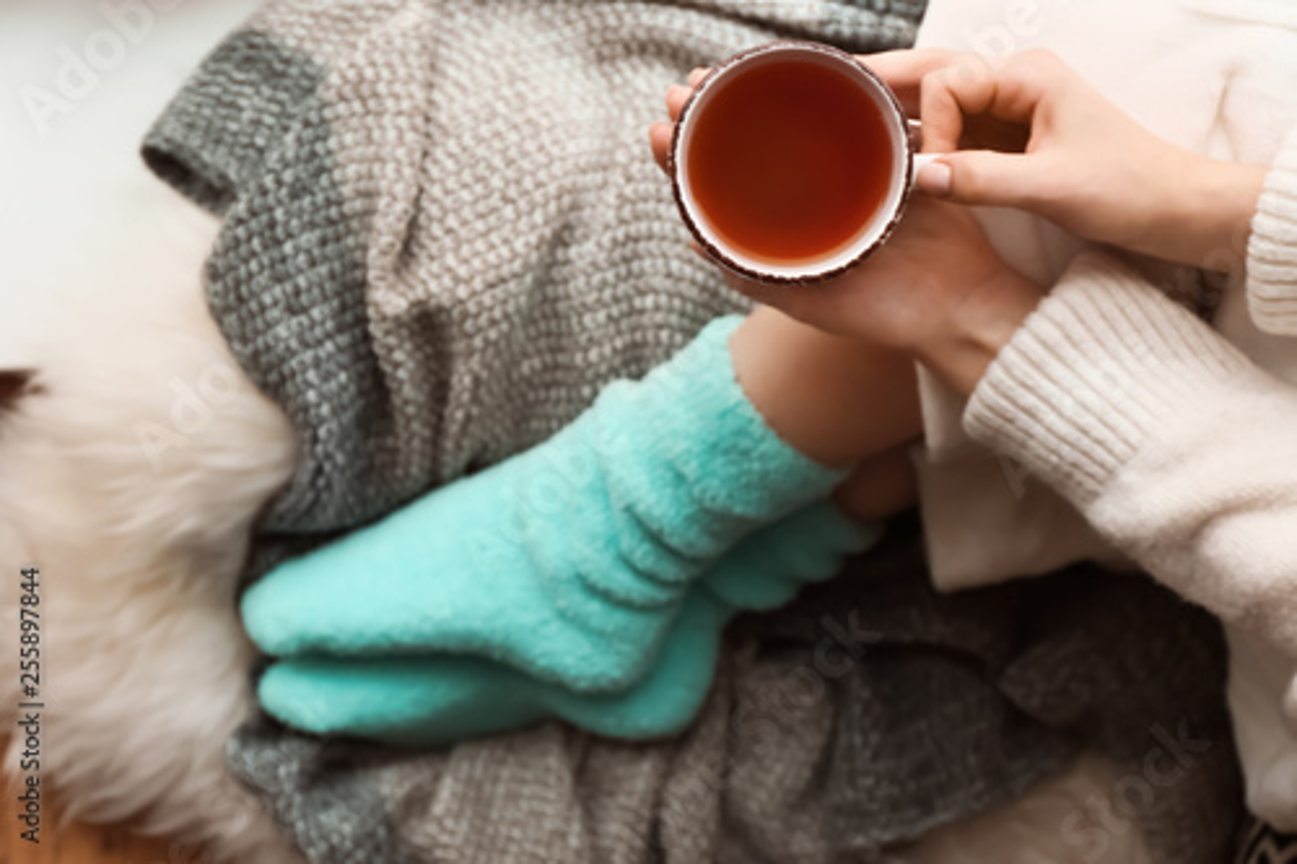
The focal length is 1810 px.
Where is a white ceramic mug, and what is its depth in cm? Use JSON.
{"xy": [867, 232], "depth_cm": 64.9}
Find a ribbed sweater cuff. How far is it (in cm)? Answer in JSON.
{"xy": [1098, 377], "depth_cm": 67.0}
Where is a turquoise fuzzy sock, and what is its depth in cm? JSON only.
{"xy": [525, 699], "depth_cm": 82.7}
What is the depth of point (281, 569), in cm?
83.0
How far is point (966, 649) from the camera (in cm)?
85.0
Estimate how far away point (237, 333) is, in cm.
79.2
